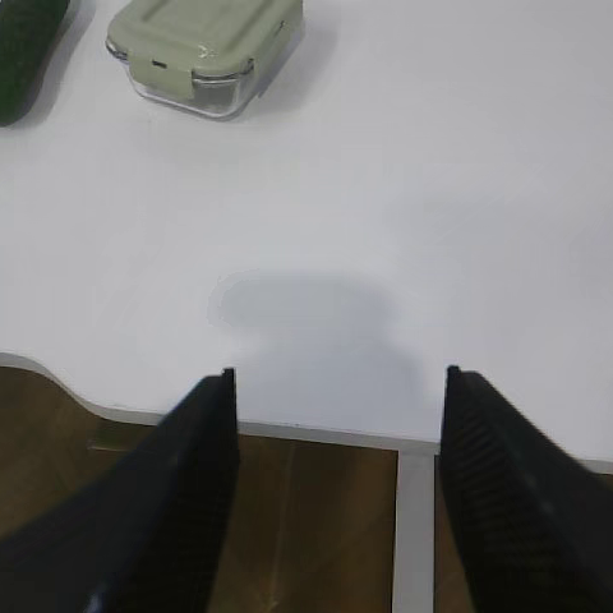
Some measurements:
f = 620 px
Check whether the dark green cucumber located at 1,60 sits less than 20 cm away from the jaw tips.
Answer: nope
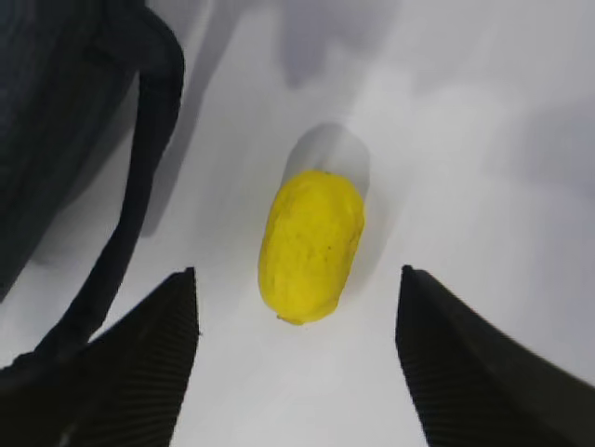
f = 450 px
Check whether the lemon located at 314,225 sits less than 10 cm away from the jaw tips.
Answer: yep
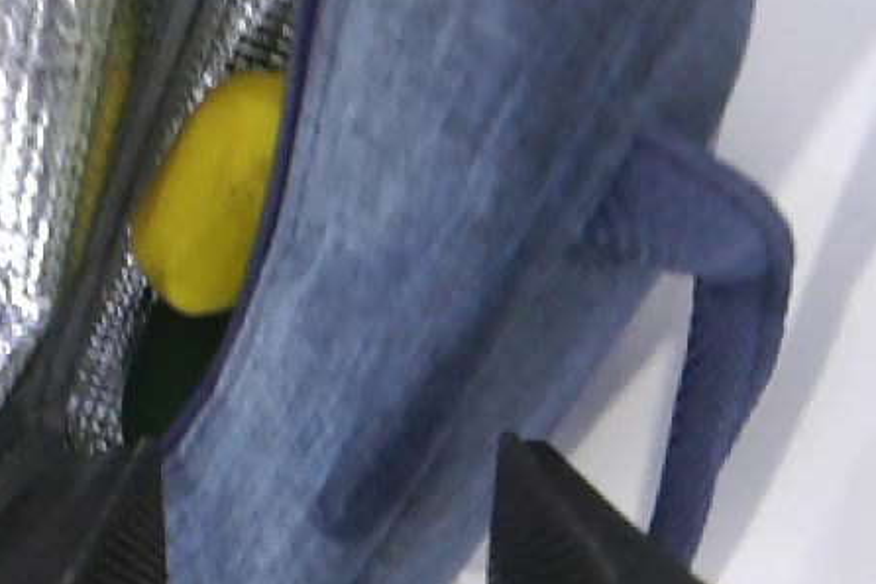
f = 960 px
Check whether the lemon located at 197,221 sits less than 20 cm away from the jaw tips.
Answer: yep
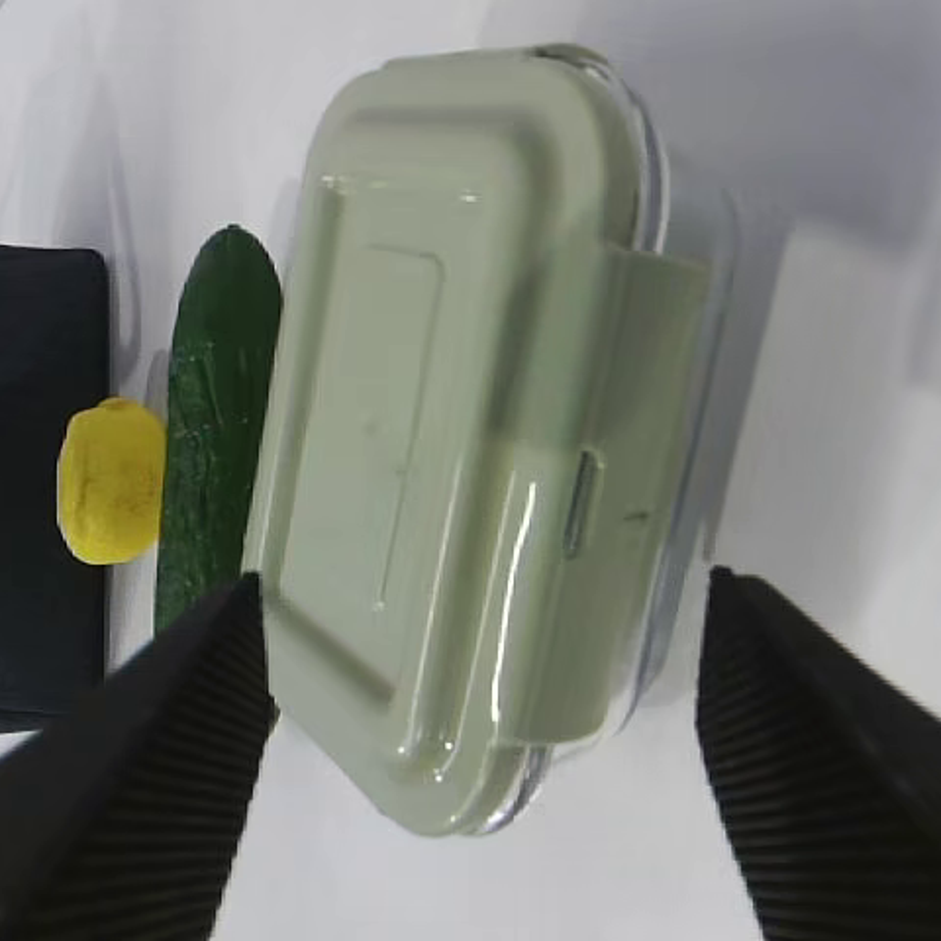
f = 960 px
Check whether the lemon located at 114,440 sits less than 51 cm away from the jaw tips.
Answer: yep
